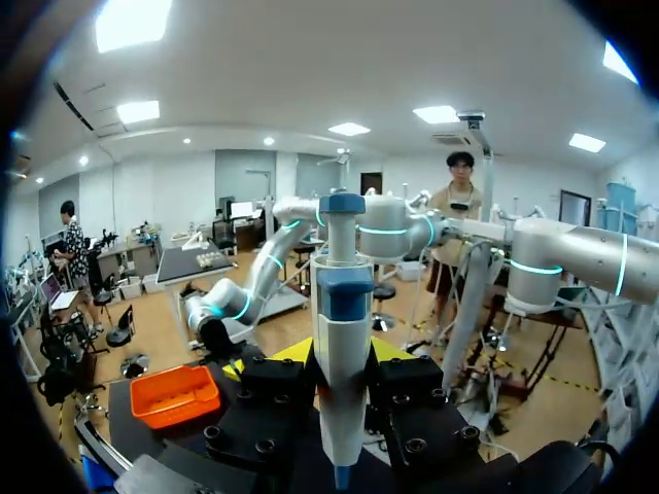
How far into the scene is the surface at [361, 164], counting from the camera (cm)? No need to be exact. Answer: Estimated at 633 cm.
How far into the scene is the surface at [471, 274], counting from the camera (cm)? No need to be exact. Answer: Estimated at 81 cm.
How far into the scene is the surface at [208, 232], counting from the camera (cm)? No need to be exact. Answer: Estimated at 398 cm.
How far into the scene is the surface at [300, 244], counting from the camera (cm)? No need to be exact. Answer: Estimated at 259 cm.
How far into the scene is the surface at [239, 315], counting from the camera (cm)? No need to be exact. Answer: Estimated at 62 cm.
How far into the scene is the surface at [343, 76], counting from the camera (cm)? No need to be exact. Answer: Estimated at 177 cm.
